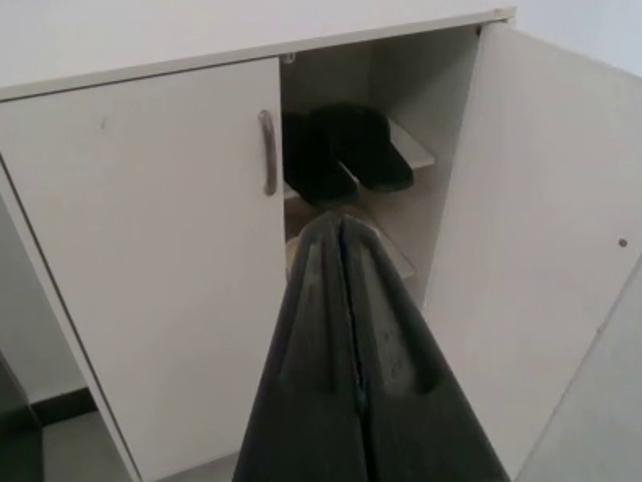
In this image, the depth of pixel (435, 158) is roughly 70.4 centimeters.
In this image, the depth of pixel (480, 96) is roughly 61.1 centimeters.
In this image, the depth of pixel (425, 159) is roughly 69.9 centimeters.
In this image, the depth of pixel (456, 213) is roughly 72.4 centimeters.
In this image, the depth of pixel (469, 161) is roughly 66.1 centimeters.
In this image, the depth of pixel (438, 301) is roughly 81.1 centimeters.
